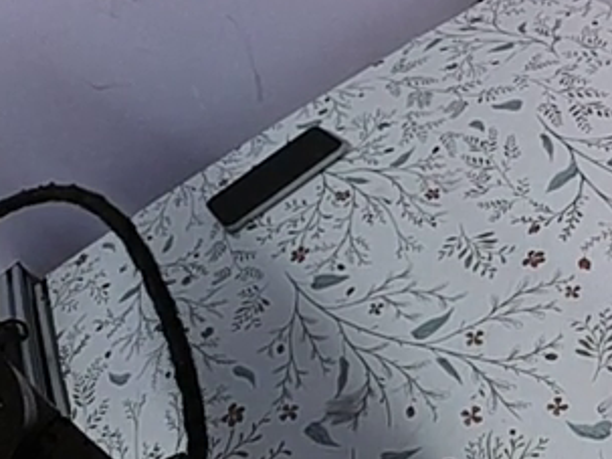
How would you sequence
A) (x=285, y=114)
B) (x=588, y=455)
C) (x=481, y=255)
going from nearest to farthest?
(x=588, y=455), (x=481, y=255), (x=285, y=114)

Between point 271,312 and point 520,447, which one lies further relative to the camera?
point 271,312

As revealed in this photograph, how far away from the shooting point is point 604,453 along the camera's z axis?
35.5cm

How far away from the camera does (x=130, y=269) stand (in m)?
0.692

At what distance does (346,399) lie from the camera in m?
0.465

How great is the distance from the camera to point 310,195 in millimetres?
659

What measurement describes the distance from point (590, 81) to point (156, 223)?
0.474m

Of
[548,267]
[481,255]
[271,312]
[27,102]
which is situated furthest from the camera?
[27,102]

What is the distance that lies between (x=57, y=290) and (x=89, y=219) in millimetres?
128

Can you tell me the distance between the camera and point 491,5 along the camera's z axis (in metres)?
0.811

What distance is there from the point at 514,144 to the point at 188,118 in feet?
1.335

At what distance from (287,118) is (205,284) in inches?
10.04

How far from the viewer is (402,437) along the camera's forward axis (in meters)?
0.424

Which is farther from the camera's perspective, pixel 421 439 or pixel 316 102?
pixel 316 102

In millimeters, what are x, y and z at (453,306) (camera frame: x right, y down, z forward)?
(106, 55, 486)

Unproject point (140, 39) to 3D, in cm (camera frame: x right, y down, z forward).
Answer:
(-19.2, -21.7, 75.9)

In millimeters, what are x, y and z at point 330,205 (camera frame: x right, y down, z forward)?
(22, -22, 636)

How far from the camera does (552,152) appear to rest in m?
0.565

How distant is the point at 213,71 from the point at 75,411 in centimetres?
43.3

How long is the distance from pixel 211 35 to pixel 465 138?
340 mm

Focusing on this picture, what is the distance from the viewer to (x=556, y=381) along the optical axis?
40.5cm

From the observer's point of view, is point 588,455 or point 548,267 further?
point 548,267

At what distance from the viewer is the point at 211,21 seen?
30.81 inches
